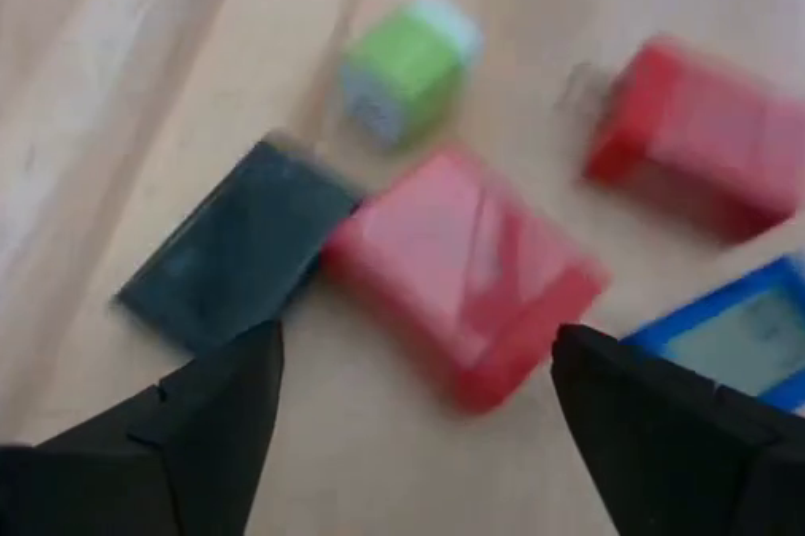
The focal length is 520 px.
- How far must I push the gripper forward so the fingertips line up with the red block at (466, 274)?
A: 3.0 cm
B: 1.7 cm
- B
- How far do you have to raise or lower the gripper, in its own frame, to point straight at the red block at (466, 274)?
- Up by 0.8 cm
